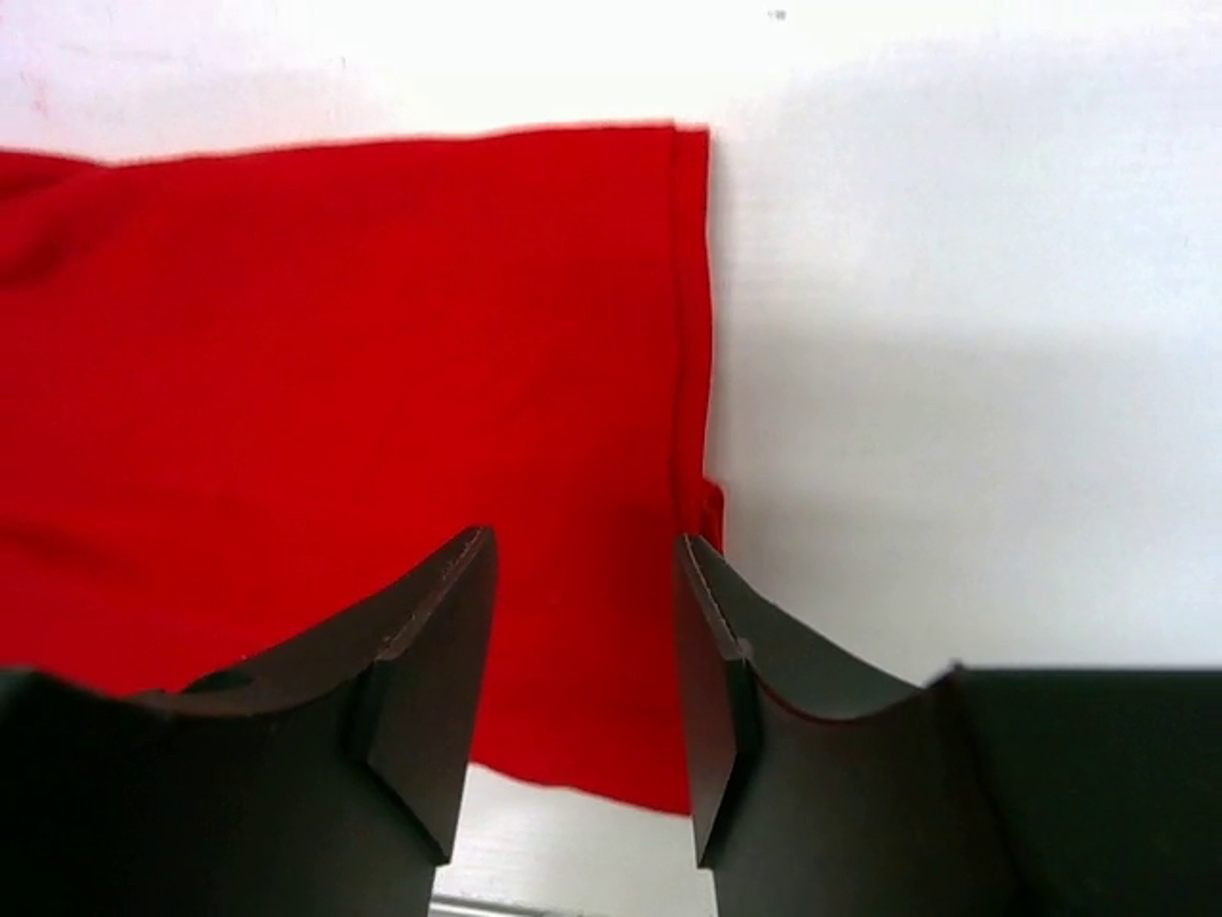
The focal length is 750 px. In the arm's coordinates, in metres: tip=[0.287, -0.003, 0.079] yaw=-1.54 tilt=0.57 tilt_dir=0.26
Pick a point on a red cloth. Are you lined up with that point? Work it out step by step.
Red cloth: at (291, 363)
Where the gripper would land: (622, 457)
Error right in the picture ≈ -0.095 m
Error up in the picture ≈ 0.023 m
Picture right, in the arm's axes = (cos(yaw), sin(yaw)) = (cos(-1.54), sin(-1.54)) = (0.031, -1.000)
Picture up, in the arm's axes = (-sin(yaw), cos(yaw)) = (1.000, 0.031)
Move = error right * picture right + error up * picture up = -0.095 * (0.031, -1.000) + 0.023 * (1.000, 0.031) = (0.020, 0.096) m
Target = tip + move = (0.287, -0.003) + (0.020, 0.096) = (0.307, 0.093) m
Distance to move = sqrt(0.020^2 + 0.096^2) = 0.098 m
Lined up (within 0.02 m)? 0.098 >= 0.02, so no
